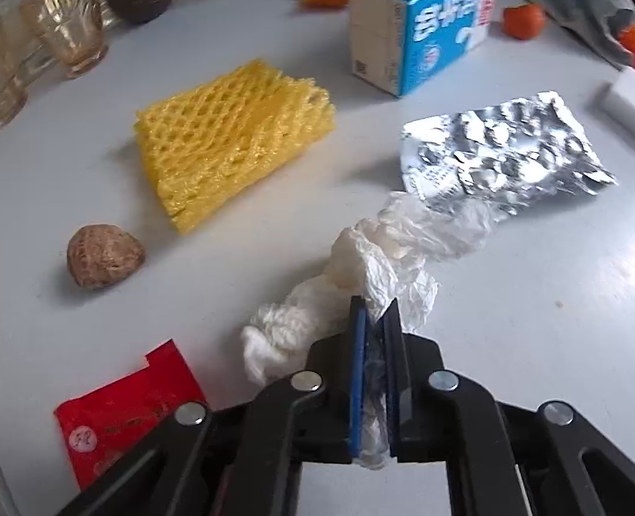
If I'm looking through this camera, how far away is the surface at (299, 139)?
roughly 0.153 m

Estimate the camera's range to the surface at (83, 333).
roughly 0.151 m

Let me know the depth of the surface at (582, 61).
roughly 0.206 m

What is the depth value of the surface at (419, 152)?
roughly 0.160 m

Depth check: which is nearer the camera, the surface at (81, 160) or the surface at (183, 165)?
the surface at (183, 165)

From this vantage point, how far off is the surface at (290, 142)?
roughly 0.150 m

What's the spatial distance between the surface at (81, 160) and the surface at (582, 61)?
roughly 0.381 m

